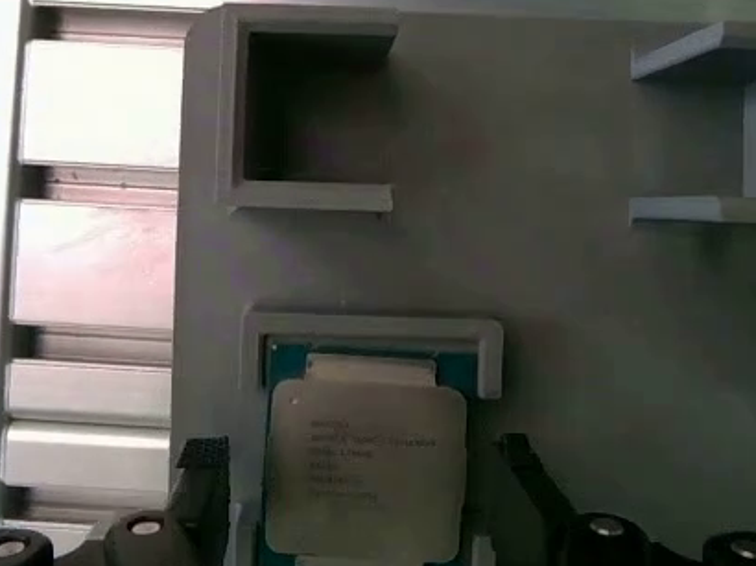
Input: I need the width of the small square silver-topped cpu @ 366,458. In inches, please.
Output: 1.7 inches.
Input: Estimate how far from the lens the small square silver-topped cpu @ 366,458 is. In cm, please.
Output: 15.8 centimeters.
